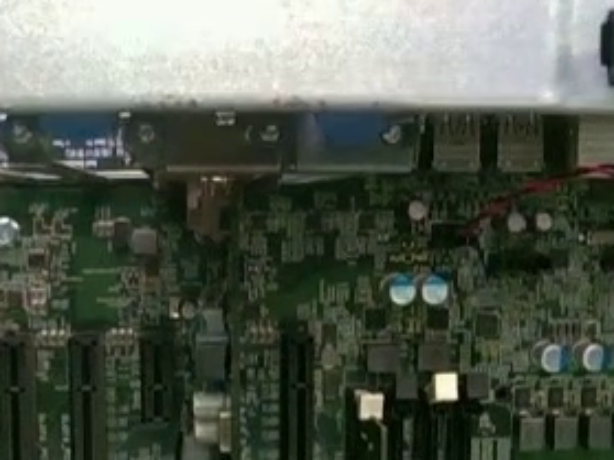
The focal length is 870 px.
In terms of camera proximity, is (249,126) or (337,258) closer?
(249,126)

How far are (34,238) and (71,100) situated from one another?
155 millimetres

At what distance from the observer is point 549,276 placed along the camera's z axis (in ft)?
0.874

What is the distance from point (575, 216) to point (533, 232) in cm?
1.4

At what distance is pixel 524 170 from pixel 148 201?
4.21 inches

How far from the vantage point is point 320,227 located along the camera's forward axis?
257 mm

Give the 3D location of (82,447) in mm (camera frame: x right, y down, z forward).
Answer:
(-66, 64, 248)

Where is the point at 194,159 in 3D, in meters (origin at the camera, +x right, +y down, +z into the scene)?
(-0.019, -0.011, 0.142)

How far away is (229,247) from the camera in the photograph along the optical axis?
24.9 cm

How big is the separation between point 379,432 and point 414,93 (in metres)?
0.143

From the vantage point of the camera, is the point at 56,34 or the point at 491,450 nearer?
the point at 56,34

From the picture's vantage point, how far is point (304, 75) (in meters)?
0.105

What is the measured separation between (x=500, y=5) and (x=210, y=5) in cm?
3.5

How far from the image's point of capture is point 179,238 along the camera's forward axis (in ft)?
0.826

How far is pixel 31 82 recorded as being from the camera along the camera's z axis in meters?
0.100

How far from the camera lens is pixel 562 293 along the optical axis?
0.878ft

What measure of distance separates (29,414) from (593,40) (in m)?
0.194

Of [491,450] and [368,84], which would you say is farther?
[491,450]

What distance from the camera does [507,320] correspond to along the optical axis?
10.45 inches

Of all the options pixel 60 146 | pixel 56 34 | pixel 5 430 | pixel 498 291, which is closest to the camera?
pixel 56 34

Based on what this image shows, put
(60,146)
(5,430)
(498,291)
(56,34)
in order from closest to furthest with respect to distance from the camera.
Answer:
(56,34)
(60,146)
(5,430)
(498,291)

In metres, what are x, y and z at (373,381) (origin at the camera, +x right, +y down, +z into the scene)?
(0.019, 0.045, 0.259)

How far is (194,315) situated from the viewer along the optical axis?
25.0cm
